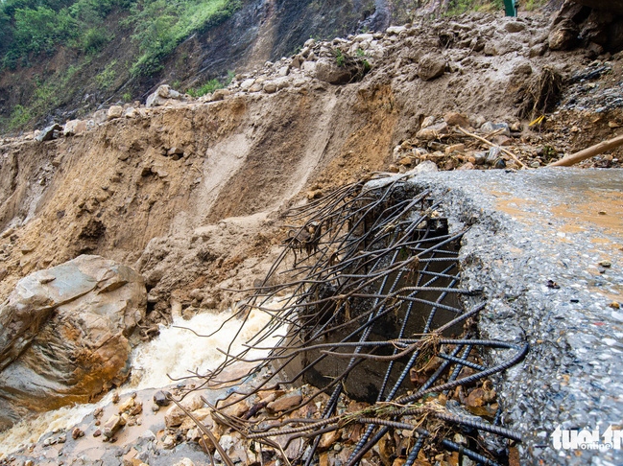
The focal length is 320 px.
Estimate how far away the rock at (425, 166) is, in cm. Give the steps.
Edges: (409, 171), (437, 167)
Real span ≈ 32.8 cm
Span in pixels = √((437 − 409)² + (171 − 167)²) = 28 px
Depth = focal length × real span ÷ span in pixels = 320 × 32.8 ÷ 28 = 374.9 cm
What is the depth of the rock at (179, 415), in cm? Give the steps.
Edges: (165, 424), (200, 396)
Real span ≈ 38.1 cm
Span in pixels = √((200 − 165)² + (424 − 396)²) = 45 px
Depth = focal length × real span ÷ span in pixels = 320 × 38.1 ÷ 45 = 270.9 cm
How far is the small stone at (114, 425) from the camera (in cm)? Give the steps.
Edges: (103, 438), (127, 415)
Real span ≈ 32.1 cm
Span in pixels = √((127 − 103)² + (438 − 415)²) = 33 px
Depth = focal length × real span ÷ span in pixels = 320 × 32.1 ÷ 33 = 311.3 cm
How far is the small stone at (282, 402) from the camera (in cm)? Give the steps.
Edges: (267, 409), (302, 395)
Real span ≈ 26.1 cm
Span in pixels = √((302 − 267)² + (409 − 395)²) = 38 px
Depth = focal length × real span ÷ span in pixels = 320 × 26.1 ÷ 38 = 219.8 cm
